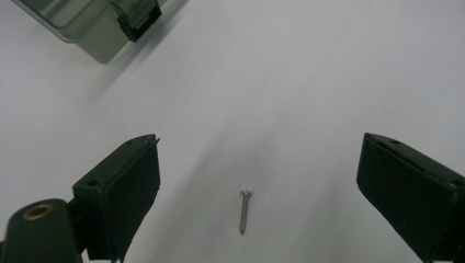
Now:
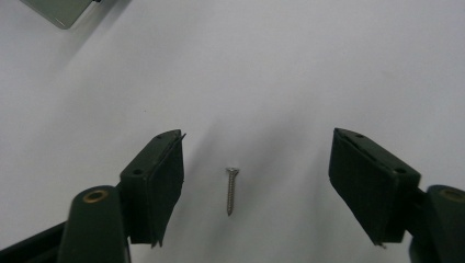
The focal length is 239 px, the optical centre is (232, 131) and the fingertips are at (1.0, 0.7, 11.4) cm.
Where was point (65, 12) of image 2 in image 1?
[105, 49]
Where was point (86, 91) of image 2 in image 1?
[118, 117]
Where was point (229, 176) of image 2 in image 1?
[243, 199]
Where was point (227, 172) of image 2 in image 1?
[241, 195]
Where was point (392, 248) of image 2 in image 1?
out of view
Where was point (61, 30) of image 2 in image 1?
[101, 64]
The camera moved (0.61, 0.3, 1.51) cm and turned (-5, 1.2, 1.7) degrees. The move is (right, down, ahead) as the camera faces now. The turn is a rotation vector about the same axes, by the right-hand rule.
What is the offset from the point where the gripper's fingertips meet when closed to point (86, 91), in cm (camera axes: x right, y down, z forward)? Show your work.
In image 1: (118, 117)
Lens distortion: small
Corrected for the turn = (118, 117) rotated by (5, -1.2, -1.7) degrees = (110, 99)
Parallax in x = 110 - 86 = 24 px
Pixels from centre = 110 - 232 = -122 px
Depth = (focal length * move right - pixels from centre * move ahead) / parallax = (239 * 0.61 - (-122) * 1.51) / 24 = (145.79 - (-184.22)) / 24 = 330.01 / 24 = 13.8 cm
Right of the camera: about -8.6 cm
Down from the camera: about -2.3 cm
From the fingertips = (right, down, depth) - fingertips = (-8.6, -2.3, 13.8) - (1.0, 0.7, 11.4) = (-9.6, -3.0, 2.4) cm
Would closing now pinch that exact spot? no
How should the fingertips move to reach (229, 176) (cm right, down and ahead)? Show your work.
In image 1: (243, 199)
Lens distortion: small
Corrected for the turn = (243, 199) rotated by (5, -1.2, -1.7) degrees = (239, 177)
Parallax in x = 239 - 229 = 10 px
Pixels from centre = 239 - 232 = 7 px
Depth = (focal length * move right - pixels from centre * move ahead) / parallax = (239 * 0.61 - 7 * 1.51) / 10 = (145.79 - 10.57) / 10 = 135.22 / 10 = 13.5 cm
Right of the camera = (x - centre x) * depth / focal length = (229 - 232) * 13.5 / 239 = -0.2 cm
Down from the camera = (y - centre y) * depth / focal length = (176 - 131) * 13.5 / 239 = 2.5 cm
From the fingertips = (right, down, depth) - fingertips = (-0.2, 2.5, 13.5) - (1.0, 0.7, 11.4) = (-1.2, 1.8, 2.1) cm
Would closing now pinch that exact spot? no
